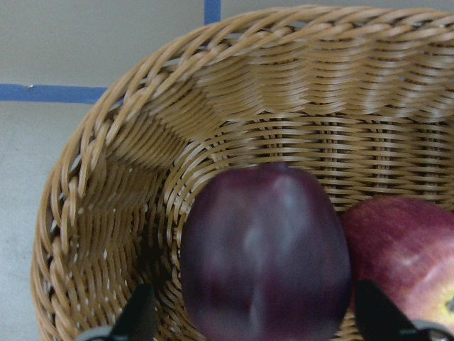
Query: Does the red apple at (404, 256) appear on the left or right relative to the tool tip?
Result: Looks like right.
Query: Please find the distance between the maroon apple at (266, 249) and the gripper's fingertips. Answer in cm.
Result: It measures 3.5 centimeters.
